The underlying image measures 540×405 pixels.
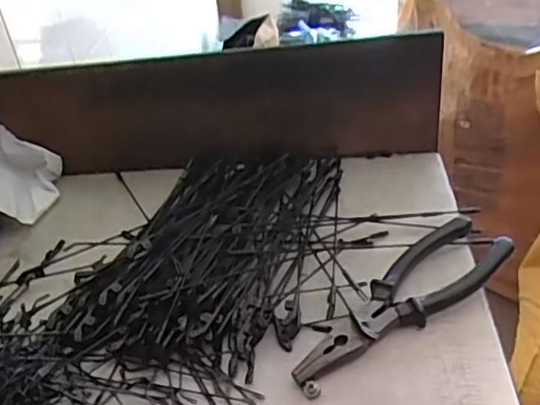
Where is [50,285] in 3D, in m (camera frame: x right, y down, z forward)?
(-0.174, 0.065, 0.470)

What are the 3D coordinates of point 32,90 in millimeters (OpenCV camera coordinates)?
(-221, -105, 555)

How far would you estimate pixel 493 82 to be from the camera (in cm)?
106.0

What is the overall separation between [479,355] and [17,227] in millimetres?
387

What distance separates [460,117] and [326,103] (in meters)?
0.601

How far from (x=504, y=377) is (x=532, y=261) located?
3.069ft

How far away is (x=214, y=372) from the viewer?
0.389 meters

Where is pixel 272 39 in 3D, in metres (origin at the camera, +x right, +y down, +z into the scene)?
(0.004, -0.293, 1.093)

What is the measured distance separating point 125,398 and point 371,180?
0.281 meters

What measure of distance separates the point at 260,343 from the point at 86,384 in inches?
4.54

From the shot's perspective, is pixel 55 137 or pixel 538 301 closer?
pixel 55 137

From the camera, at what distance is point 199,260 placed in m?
0.450

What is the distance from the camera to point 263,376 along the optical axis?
383mm

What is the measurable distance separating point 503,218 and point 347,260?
912mm

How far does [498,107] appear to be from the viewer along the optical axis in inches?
43.41

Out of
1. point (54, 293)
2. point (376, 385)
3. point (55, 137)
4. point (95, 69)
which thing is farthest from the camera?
point (55, 137)

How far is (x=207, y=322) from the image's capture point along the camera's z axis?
0.398m

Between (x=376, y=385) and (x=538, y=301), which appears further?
(x=538, y=301)

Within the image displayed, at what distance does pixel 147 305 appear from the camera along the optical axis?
40.7cm

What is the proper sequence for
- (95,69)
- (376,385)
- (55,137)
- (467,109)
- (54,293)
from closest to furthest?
(376,385) < (54,293) < (95,69) < (55,137) < (467,109)

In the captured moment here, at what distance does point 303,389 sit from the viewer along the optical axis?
0.373 metres

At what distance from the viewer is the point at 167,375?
39.0 cm

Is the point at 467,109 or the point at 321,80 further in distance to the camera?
the point at 467,109
